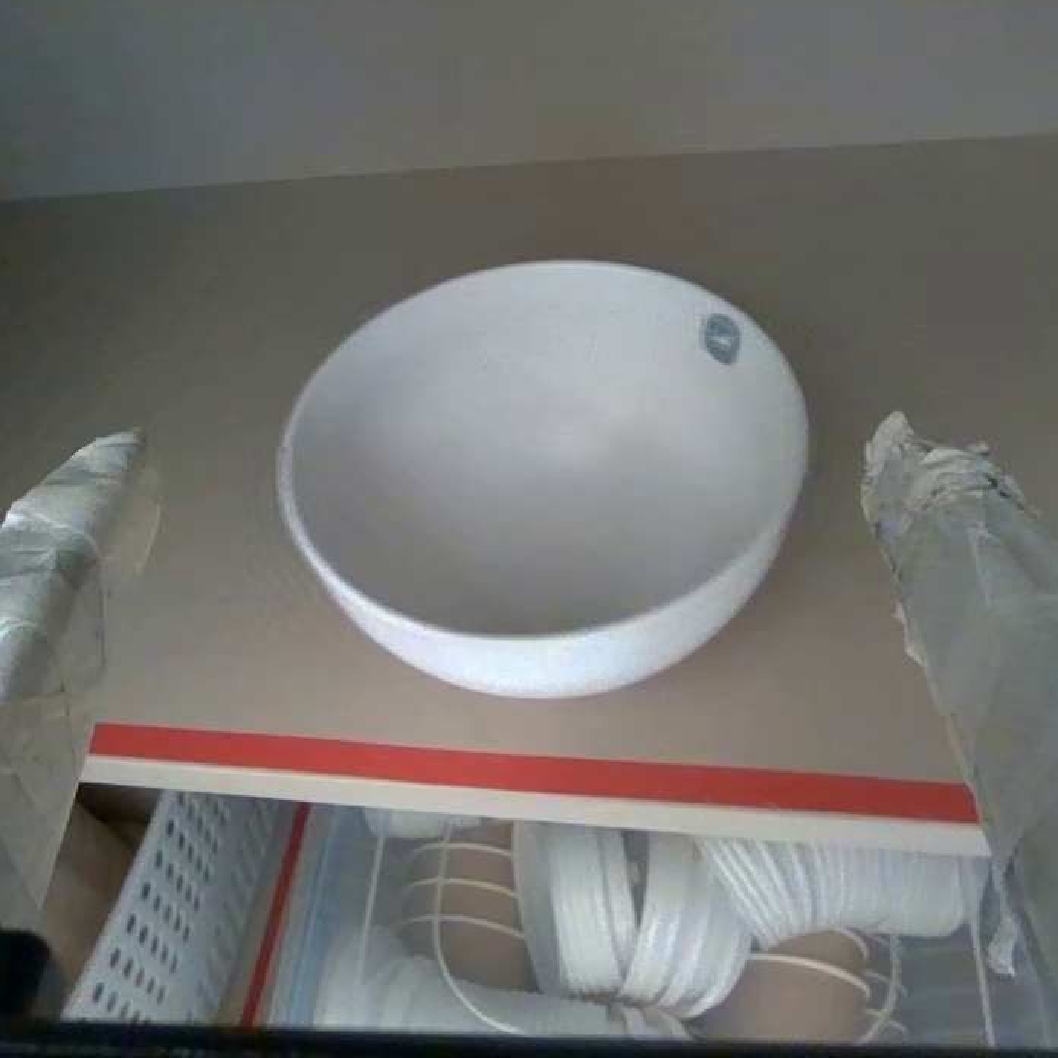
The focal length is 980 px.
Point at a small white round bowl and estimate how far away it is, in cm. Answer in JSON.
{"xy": [544, 472], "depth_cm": 27.7}
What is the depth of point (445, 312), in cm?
26.8
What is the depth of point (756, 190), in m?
0.370
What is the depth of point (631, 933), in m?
0.408
